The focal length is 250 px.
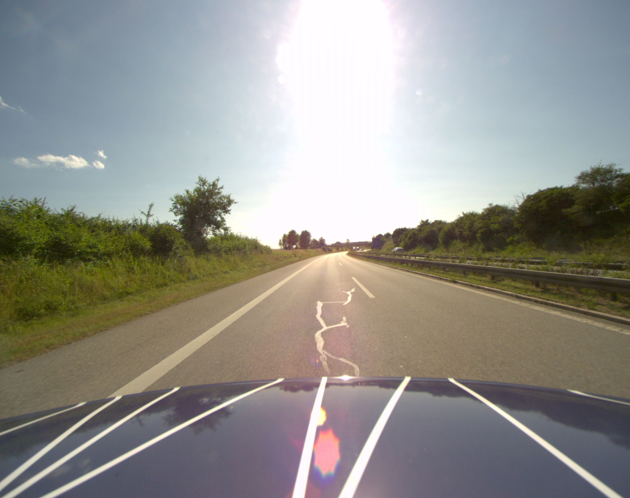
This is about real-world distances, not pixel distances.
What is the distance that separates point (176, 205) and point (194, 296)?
734 inches

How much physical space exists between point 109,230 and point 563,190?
136 feet

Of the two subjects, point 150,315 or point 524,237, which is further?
point 524,237

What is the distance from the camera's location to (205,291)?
10.6m

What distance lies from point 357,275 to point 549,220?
84.8ft

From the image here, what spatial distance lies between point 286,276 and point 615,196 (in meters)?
27.8

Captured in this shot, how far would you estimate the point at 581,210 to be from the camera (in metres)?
23.0

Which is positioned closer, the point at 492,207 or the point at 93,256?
the point at 93,256

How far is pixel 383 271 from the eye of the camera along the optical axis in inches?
695

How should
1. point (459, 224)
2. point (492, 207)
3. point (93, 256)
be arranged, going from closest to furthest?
point (93, 256) → point (492, 207) → point (459, 224)

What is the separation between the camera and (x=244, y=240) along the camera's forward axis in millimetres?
32888

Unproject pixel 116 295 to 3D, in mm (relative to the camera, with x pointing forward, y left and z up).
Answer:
(10470, 8144, -1919)

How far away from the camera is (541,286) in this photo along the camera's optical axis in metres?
6.65

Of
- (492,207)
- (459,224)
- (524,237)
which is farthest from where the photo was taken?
(459,224)

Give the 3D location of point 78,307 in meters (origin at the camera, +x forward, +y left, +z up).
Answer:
(8.72, 8.04, -2.01)

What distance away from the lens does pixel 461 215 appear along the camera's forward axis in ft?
156

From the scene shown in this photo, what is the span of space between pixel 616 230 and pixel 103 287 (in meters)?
36.1

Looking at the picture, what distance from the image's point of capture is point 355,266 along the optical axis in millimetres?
23984

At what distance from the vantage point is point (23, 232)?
8.90 metres

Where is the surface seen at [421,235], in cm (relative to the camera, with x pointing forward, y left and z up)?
(6151, -2710, 338)

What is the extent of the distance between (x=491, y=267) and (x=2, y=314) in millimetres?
15956

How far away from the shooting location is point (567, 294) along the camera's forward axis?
6.41m

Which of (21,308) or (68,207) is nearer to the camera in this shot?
(21,308)
